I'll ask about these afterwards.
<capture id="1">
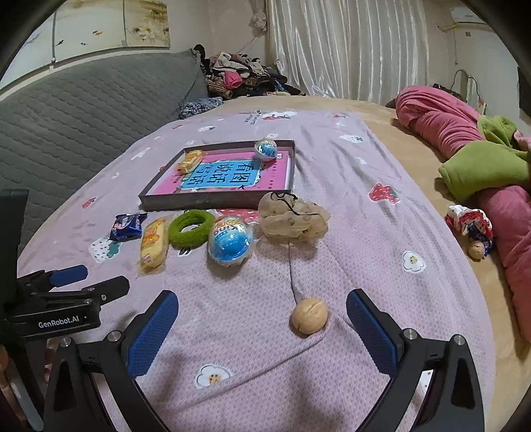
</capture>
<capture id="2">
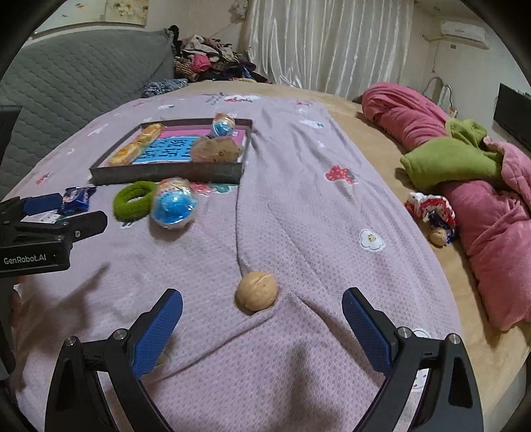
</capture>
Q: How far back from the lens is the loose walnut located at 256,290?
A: 159 millimeters
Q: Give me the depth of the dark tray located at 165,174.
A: 290 millimeters
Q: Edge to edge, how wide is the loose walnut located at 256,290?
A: 34 millimeters
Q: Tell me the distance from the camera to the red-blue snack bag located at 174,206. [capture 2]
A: 185 millimeters
